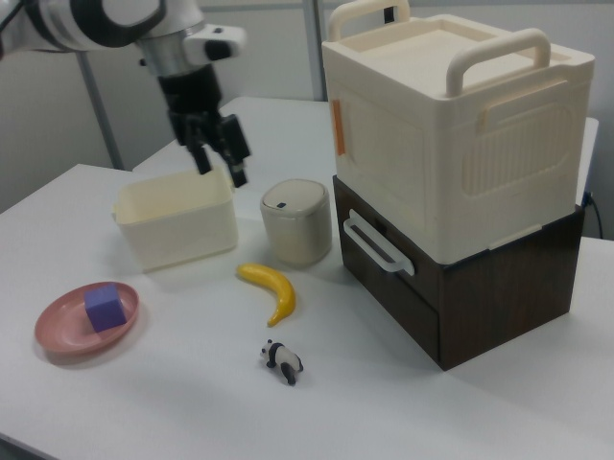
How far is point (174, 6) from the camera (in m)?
0.686
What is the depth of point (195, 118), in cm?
78.5
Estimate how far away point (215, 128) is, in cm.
76.6
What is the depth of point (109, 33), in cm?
62.4
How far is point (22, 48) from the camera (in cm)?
67.8
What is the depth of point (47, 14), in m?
0.634
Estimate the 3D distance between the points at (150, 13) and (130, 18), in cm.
2.5
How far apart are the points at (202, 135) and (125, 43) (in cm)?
16.5
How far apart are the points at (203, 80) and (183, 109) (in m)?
0.045
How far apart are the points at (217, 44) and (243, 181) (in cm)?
18.5
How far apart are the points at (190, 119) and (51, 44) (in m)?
0.193
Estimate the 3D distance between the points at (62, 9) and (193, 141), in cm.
26.0
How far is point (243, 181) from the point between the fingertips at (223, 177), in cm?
5.5
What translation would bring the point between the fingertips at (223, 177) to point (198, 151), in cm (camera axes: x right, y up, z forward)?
-3.8, 3.9, 1.2
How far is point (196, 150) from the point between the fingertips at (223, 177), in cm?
5.8
